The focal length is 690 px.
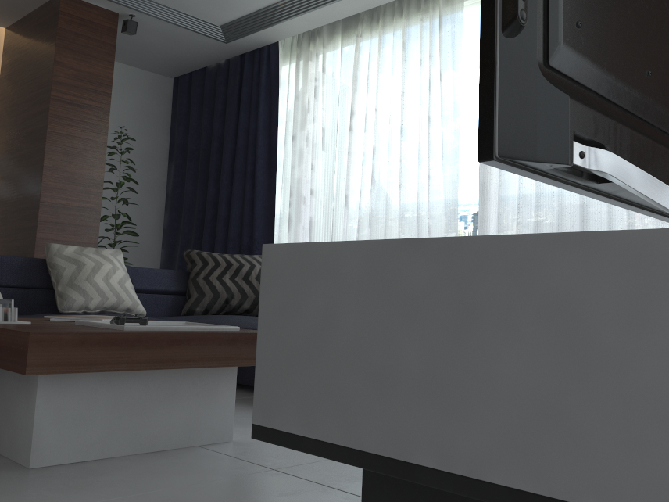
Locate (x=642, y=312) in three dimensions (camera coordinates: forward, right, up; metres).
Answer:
(0.46, 0.20, -0.04)

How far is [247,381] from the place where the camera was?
3.33m

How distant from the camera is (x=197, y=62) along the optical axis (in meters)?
6.21

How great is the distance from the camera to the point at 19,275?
12.0 ft

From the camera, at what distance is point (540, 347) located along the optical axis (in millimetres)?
511

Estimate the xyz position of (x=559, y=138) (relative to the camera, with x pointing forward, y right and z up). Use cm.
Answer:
(69, 22, 11)

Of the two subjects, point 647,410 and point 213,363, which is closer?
point 647,410

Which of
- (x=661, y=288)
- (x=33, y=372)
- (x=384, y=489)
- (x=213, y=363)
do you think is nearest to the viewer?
(x=661, y=288)

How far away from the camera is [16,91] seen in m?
5.24

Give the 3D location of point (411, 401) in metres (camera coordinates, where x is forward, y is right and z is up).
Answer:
(0.59, 0.06, -0.13)

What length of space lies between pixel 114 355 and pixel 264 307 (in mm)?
1201

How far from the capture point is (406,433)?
59 centimetres

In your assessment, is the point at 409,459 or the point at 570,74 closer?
the point at 409,459

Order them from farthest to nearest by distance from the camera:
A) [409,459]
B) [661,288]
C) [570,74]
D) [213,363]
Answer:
[213,363] > [570,74] > [409,459] > [661,288]

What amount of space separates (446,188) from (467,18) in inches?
46.2

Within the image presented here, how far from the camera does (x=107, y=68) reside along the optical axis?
16.7ft

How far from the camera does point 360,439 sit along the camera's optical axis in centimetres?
62

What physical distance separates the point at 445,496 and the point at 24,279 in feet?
11.2

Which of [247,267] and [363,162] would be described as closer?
[247,267]

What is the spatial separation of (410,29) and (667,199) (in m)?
4.26

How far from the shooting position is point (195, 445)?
82.5 inches

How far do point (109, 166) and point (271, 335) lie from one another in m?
5.90

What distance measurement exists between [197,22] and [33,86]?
4.30 ft
